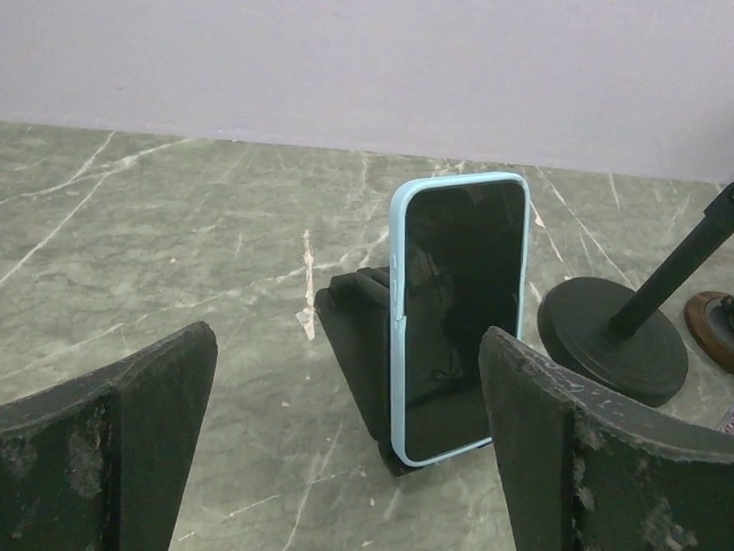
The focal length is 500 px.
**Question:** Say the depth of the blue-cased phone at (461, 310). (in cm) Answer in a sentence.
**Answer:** The distance between the lens and the blue-cased phone at (461, 310) is 24.7cm.

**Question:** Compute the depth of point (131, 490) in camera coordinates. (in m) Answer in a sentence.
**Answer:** From where the picture was taken, point (131, 490) is about 0.096m away.

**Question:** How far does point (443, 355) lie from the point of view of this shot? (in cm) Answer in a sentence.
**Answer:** In camera coordinates, point (443, 355) has a depth of 25.0cm.

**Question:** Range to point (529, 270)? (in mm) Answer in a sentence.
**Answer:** The range from the camera to point (529, 270) is 418mm.

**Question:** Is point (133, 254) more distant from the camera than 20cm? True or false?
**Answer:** true

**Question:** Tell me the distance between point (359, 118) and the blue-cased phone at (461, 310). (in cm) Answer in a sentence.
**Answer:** Going straight from point (359, 118) to the blue-cased phone at (461, 310) covers 28.8cm.

